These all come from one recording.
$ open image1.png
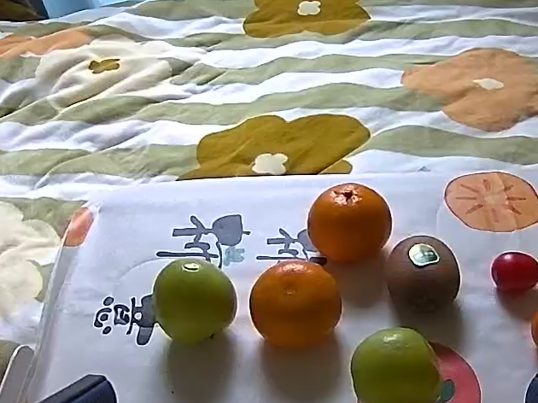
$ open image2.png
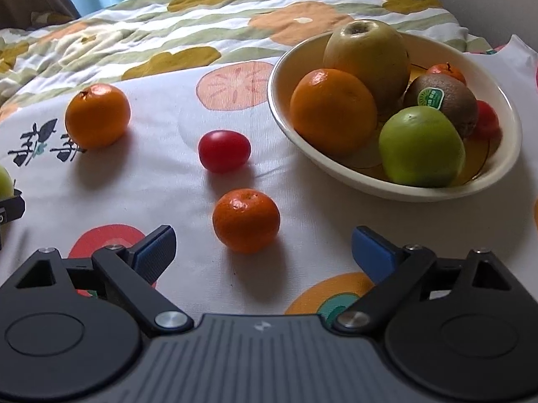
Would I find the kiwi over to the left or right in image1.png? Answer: right
